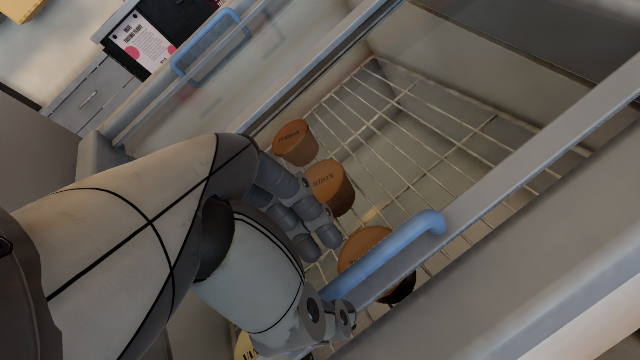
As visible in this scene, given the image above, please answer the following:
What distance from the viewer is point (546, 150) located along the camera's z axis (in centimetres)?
19.3

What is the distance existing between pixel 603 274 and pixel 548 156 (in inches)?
2.91

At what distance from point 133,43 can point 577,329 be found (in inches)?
81.62

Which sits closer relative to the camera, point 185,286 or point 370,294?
point 185,286

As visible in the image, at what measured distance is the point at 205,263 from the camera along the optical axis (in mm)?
80

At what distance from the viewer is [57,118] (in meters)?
1.739

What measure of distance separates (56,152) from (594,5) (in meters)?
0.785

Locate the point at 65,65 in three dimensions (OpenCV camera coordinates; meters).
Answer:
(-1.862, -0.838, 2.149)

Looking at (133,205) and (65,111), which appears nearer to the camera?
(133,205)

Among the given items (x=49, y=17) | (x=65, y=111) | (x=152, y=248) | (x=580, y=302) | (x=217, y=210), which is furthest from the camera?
(x=49, y=17)

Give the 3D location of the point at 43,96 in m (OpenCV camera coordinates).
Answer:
(-2.072, -0.626, 2.201)

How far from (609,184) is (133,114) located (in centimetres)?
67.1

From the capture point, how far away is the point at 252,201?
0.572ft

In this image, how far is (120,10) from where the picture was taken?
1.517 m

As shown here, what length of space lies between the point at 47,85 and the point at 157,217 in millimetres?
2978

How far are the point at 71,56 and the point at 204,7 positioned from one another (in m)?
1.250

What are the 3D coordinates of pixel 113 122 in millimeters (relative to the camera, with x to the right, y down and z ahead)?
(-394, -110, 561)

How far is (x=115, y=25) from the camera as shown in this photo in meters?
1.543

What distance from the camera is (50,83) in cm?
217.4

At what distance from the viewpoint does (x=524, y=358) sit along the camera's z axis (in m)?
0.246

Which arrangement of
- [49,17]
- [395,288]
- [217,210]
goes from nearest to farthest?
1. [217,210]
2. [395,288]
3. [49,17]

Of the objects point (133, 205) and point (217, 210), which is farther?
point (217, 210)

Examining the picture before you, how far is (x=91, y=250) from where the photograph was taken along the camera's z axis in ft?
0.172
